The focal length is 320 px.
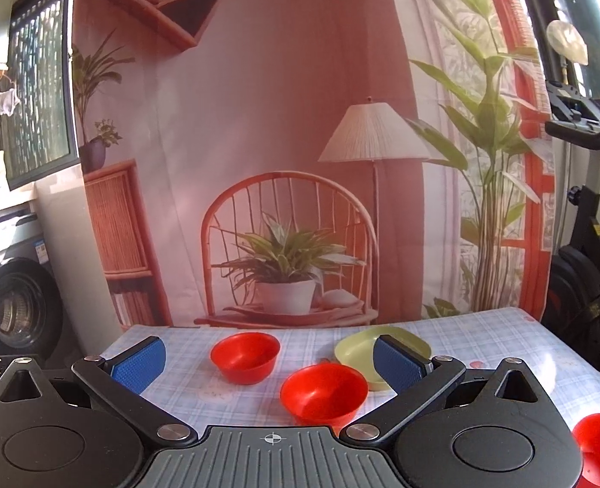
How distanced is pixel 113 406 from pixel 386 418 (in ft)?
0.201

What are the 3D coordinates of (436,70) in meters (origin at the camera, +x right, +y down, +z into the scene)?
(0.312, -0.387, 0.596)

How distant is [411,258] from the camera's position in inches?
28.71

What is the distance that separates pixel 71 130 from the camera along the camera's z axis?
124.7 centimetres

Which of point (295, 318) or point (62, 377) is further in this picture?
point (295, 318)

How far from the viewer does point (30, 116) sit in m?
1.322

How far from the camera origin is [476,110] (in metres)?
0.612

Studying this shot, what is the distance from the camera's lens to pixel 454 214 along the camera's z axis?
686 mm

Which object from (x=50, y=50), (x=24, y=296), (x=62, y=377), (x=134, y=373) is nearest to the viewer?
(x=62, y=377)

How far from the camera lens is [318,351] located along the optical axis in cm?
58.1

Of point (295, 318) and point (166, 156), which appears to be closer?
point (166, 156)

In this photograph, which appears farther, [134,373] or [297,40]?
[297,40]

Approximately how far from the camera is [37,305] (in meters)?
1.115

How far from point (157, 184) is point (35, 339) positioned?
3.432 ft

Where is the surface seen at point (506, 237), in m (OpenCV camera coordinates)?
(0.517, -0.022, 0.681)

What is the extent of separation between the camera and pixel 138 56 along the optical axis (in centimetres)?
63.5

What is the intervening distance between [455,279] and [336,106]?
493 millimetres

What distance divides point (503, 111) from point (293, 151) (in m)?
0.518

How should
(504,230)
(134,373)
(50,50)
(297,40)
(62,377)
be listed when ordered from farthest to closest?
(50,50) → (504,230) → (297,40) → (134,373) → (62,377)

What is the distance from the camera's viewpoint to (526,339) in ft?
1.603

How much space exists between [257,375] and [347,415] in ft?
0.585

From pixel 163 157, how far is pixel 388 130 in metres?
0.519

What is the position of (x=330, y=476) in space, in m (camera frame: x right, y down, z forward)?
(0.006, 0.039, 0.044)
